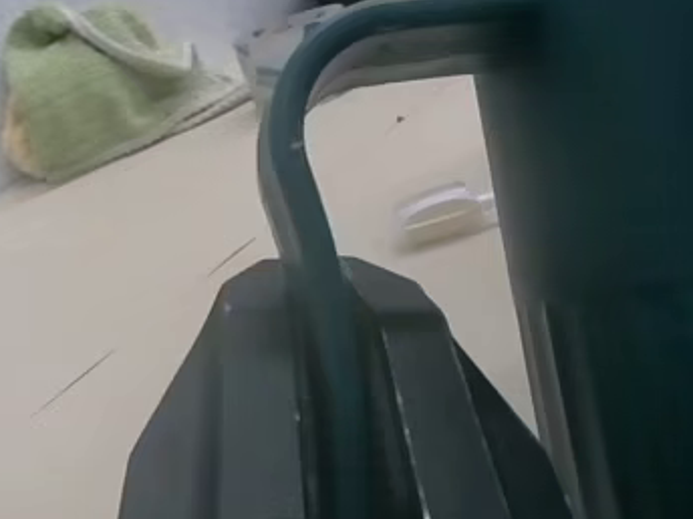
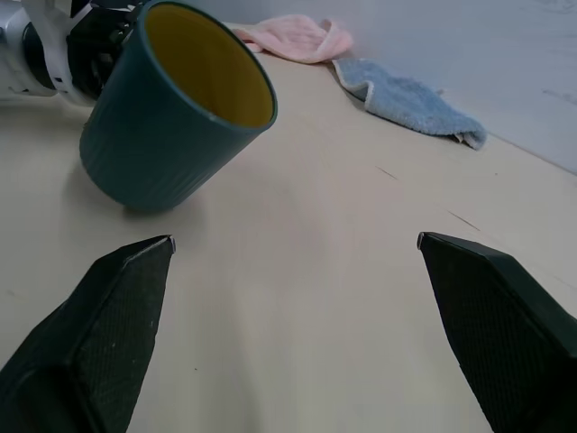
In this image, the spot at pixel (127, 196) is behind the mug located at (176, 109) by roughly 4.9 cm.
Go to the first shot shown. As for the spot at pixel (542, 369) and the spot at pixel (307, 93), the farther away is the spot at pixel (542, 369).
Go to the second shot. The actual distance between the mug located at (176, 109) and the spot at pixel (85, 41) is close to 11.1 cm.
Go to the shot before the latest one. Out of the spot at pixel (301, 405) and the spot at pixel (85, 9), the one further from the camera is the spot at pixel (85, 9).
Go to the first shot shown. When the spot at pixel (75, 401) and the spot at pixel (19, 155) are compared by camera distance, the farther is the spot at pixel (19, 155).
